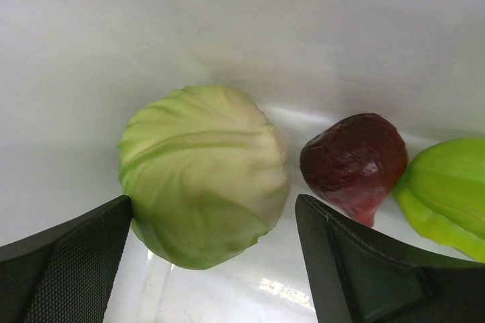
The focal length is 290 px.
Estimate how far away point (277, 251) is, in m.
0.19
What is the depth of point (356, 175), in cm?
13.4
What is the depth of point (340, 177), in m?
0.14
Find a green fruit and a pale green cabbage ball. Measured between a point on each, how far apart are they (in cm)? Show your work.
Green fruit: at (462, 194), depth ≈ 11.8 cm
Pale green cabbage ball: at (204, 173), depth ≈ 12.9 cm
Difference in the image plane ≈ 10.6 cm
Depth difference = 12.9 - 11.8 = 1.1 cm
Straight-line distance = √(difference in the image plane² + depth difference²) = √(10.6² + 1.1²) = 10.7 cm
